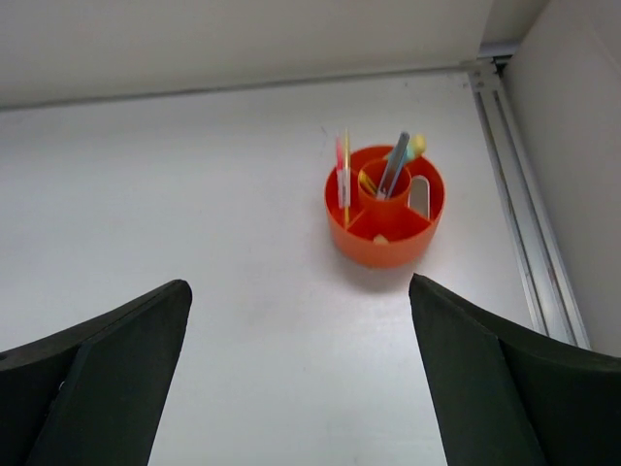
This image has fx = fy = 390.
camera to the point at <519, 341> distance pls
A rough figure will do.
It's 8 cm away.

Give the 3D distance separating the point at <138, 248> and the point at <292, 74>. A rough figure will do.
Best guess: 43 cm.

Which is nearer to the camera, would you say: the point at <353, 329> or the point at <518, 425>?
The point at <518, 425>.

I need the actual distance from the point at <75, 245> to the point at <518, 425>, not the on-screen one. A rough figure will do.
Straight line: 68 cm.

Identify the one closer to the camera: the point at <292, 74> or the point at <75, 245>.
The nearer one is the point at <75, 245>.

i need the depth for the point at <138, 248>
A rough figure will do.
59 cm or so.

